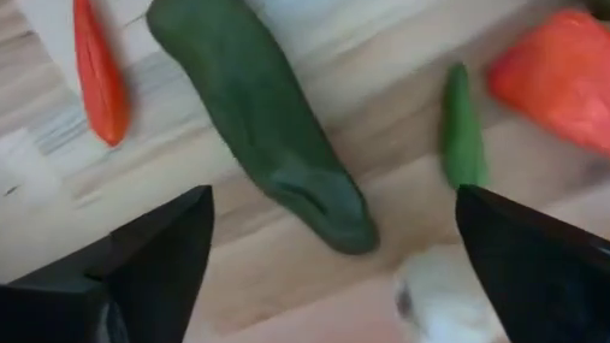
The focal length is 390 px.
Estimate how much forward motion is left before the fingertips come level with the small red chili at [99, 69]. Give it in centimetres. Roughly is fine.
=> 5 cm
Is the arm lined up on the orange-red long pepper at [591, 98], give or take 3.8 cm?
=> no
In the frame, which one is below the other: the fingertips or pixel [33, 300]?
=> pixel [33, 300]
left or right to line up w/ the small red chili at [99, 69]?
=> left
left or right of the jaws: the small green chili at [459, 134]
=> right
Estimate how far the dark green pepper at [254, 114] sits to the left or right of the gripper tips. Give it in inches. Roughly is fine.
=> 1 in left
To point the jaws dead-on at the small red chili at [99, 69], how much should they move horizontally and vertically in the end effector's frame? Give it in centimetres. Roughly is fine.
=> 9 cm left / 3 cm up
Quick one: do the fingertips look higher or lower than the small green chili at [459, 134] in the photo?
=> lower
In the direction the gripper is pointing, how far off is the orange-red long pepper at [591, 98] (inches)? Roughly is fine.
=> 1 in
